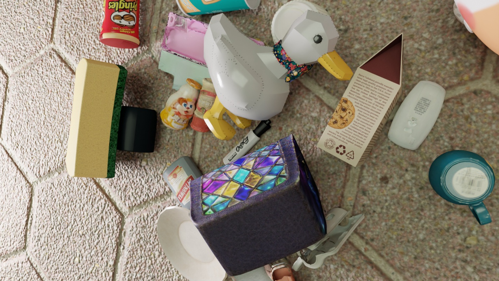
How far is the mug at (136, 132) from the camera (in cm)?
80.3
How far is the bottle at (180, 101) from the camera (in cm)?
75.0
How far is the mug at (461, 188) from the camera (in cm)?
52.5
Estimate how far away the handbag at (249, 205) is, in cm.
61.1
